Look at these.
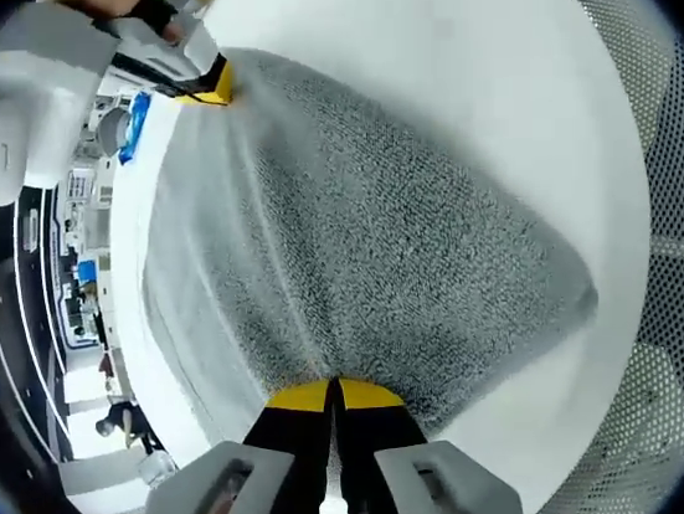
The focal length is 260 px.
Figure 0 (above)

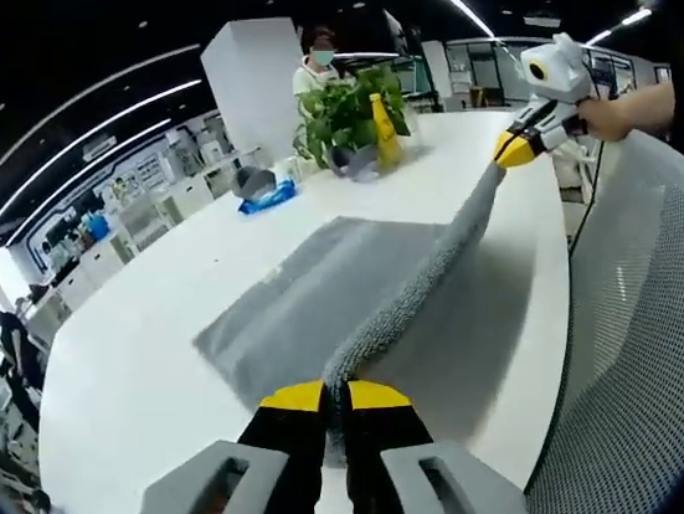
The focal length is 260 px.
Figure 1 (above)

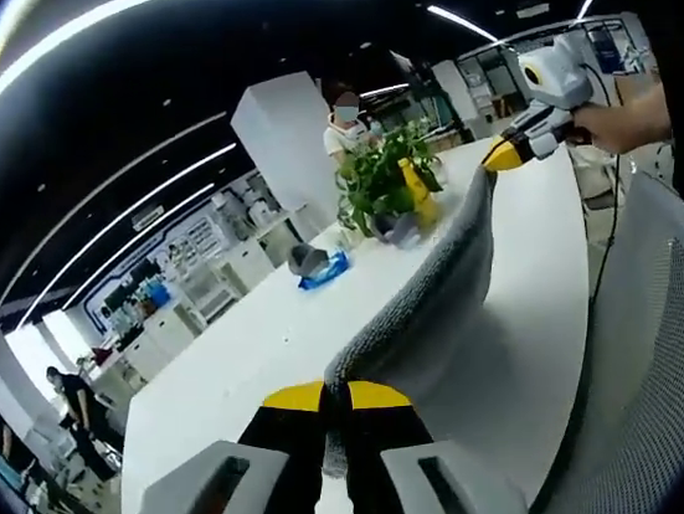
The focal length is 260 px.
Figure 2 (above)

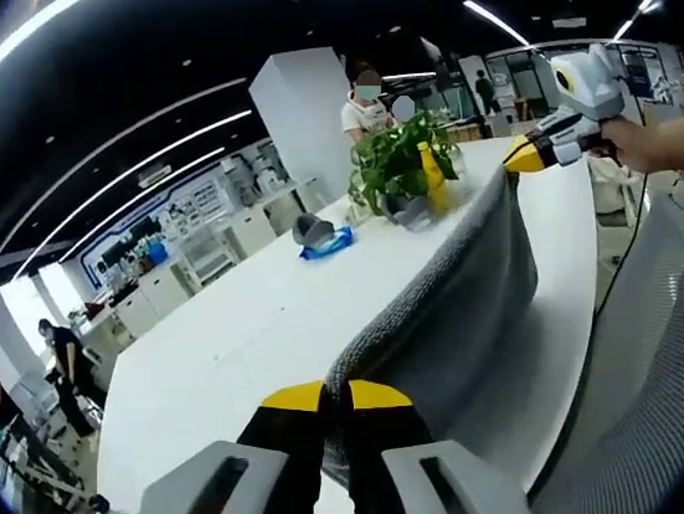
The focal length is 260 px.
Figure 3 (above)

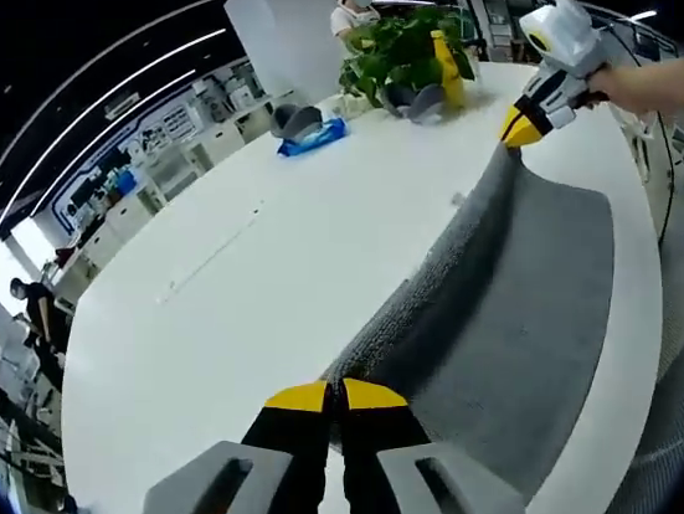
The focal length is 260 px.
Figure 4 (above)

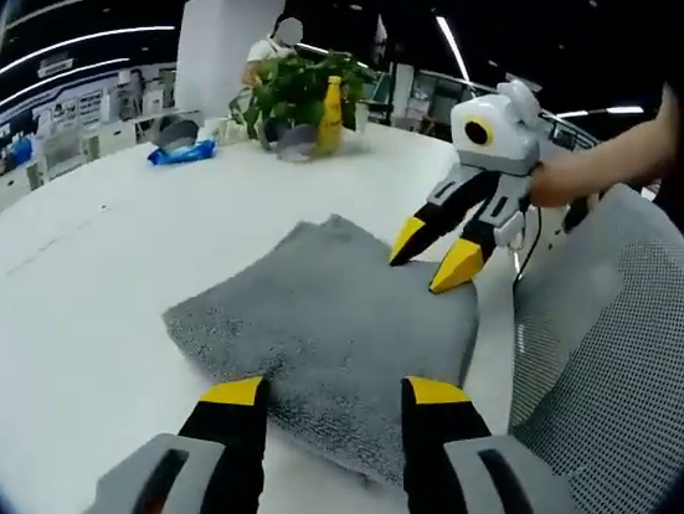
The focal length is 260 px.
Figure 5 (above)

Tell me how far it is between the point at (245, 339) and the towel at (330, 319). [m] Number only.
0.055
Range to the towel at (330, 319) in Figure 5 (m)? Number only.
0.164
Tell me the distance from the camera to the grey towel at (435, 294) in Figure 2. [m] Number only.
0.144
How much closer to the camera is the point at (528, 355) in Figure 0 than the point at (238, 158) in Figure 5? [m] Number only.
0.479
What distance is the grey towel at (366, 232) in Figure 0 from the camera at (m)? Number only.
0.105
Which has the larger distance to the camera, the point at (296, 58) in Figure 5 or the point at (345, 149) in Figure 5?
point at (345, 149) in Figure 5
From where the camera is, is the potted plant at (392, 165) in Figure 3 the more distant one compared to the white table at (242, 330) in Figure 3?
yes
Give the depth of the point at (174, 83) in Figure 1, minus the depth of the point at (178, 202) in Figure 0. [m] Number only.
3.129
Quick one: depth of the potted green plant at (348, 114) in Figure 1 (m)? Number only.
0.651
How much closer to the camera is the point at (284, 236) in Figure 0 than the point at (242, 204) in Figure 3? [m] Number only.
3.248
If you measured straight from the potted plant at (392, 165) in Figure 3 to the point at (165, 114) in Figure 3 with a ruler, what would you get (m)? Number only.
4.156
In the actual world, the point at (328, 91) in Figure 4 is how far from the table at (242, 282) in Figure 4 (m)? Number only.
3.265
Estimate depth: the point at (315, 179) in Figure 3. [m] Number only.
3.350
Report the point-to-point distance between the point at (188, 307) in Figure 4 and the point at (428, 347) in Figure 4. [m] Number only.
0.319
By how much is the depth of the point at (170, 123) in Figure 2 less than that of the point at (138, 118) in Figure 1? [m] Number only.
0.886
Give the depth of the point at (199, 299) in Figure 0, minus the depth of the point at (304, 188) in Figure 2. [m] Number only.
-3.202
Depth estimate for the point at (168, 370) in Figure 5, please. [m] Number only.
0.134
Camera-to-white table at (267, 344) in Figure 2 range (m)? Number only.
0.640
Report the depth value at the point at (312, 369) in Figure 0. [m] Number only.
0.117
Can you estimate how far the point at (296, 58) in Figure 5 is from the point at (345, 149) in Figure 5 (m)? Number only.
0.303
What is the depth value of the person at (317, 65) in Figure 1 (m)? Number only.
1.329
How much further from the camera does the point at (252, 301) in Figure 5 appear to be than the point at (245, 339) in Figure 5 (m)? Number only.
0.026
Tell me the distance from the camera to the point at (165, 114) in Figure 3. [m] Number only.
2.965
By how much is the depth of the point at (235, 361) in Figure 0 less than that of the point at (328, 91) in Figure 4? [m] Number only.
2.662
